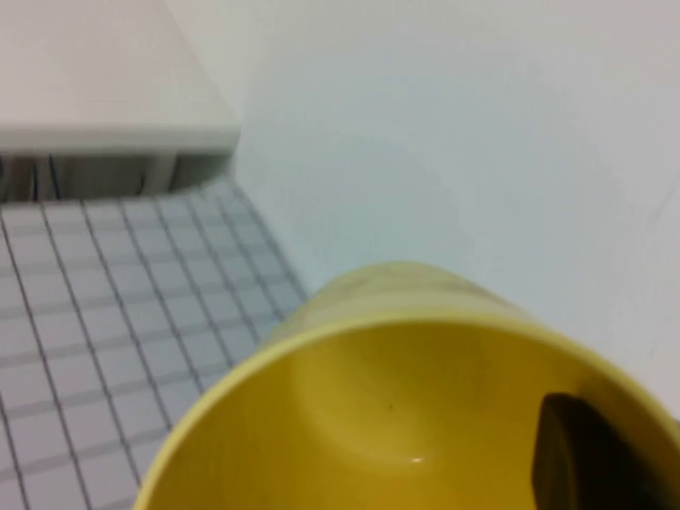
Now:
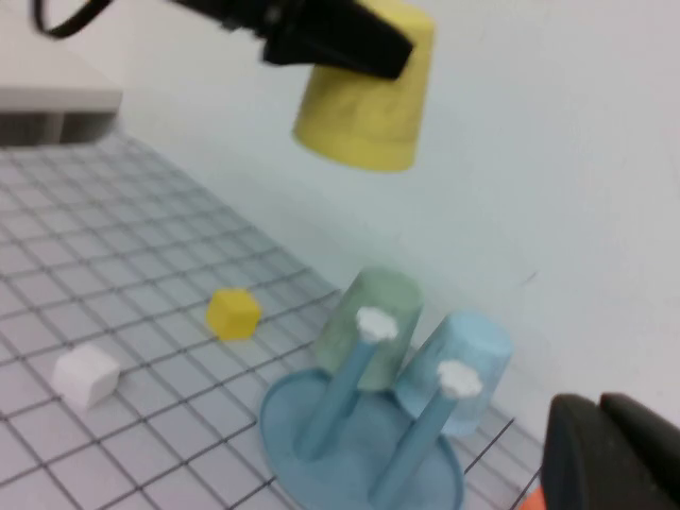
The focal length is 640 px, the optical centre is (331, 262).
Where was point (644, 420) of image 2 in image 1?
on the gripper
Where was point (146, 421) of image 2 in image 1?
out of view
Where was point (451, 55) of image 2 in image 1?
[552, 317]
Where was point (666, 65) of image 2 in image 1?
out of view
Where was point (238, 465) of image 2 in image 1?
out of view
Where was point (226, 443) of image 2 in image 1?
out of view
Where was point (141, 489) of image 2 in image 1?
out of view
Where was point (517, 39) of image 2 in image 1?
[649, 338]
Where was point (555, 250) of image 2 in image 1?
out of view
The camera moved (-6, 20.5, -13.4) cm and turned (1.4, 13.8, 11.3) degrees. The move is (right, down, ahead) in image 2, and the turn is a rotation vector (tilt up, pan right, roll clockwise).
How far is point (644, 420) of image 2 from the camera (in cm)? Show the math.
In image 1: it moves with the camera, so can't triangulate
Depth by eye ≈ 10.0 cm
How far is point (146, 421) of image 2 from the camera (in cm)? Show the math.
In image 1: out of view, so can't triangulate
Depth by eye ≈ 42.7 cm
